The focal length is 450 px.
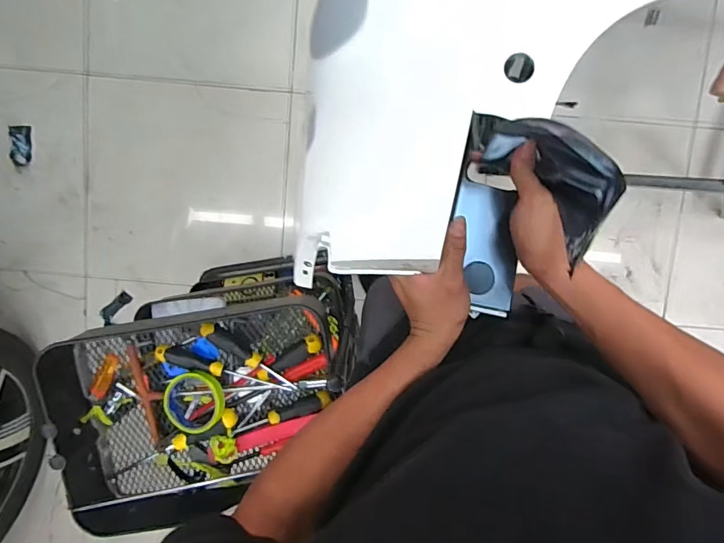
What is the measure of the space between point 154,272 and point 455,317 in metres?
1.262

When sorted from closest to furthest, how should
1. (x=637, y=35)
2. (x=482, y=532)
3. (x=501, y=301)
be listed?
1. (x=482, y=532)
2. (x=501, y=301)
3. (x=637, y=35)

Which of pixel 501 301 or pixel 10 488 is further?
pixel 10 488

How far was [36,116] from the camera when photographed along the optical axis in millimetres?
1349

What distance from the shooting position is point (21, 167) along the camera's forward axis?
4.500 ft

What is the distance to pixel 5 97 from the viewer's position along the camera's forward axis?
1.348m

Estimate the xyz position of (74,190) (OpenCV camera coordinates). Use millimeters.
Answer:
(-891, -252, 1398)

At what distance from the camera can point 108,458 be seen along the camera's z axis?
0.752 meters

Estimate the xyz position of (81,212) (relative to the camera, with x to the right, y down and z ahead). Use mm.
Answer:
(-883, -186, 1423)

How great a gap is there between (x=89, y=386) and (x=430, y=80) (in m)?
0.689

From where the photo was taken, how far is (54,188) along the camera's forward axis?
1.387 m

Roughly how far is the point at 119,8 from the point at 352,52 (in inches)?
46.47

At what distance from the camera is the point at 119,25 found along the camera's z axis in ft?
4.413

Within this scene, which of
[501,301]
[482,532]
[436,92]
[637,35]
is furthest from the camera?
[637,35]

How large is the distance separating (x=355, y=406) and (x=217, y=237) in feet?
3.841

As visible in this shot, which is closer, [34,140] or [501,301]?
[501,301]

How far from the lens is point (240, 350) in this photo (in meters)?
0.700

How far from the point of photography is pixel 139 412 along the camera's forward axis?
0.745 meters

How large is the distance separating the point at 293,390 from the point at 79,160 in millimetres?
1135

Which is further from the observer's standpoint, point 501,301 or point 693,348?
point 501,301

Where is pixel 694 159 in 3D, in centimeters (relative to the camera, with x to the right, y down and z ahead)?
(99.7, -33.7, 135.3)

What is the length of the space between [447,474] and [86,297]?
149.6cm

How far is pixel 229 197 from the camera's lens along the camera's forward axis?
4.785 ft
